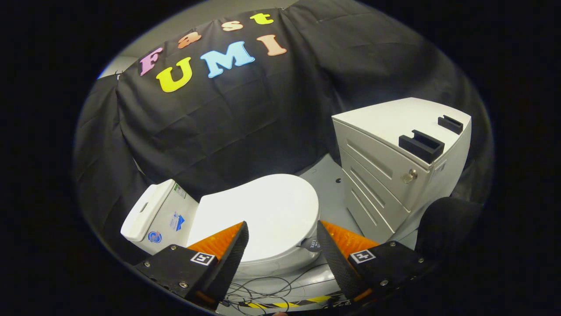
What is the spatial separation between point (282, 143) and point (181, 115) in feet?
2.69

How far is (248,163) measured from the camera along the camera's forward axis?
42.25 inches

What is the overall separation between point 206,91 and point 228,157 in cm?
58.4

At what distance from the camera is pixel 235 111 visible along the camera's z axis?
0.90 m

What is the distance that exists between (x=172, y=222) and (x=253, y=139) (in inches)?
32.63

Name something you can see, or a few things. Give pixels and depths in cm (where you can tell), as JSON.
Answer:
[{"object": "toilet bowl", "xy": [276, 263]}, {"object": "floor", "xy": [326, 180], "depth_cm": 100.9}]

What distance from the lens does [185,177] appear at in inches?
36.90

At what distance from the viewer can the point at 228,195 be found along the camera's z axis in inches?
18.13

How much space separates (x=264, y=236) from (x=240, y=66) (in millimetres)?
1145

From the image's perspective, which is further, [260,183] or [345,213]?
[345,213]

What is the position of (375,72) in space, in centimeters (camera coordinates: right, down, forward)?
(50.4, -57.5, 49.7)

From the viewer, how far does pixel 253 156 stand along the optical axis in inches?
41.84

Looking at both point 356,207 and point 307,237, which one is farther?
point 356,207

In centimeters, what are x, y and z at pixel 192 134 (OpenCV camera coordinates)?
(-64.7, -23.7, 85.8)

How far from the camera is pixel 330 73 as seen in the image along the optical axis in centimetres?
79.4

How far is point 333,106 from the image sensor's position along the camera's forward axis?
1.00 m

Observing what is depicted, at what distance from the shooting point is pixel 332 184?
94.7 cm

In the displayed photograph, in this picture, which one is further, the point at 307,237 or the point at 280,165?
the point at 280,165
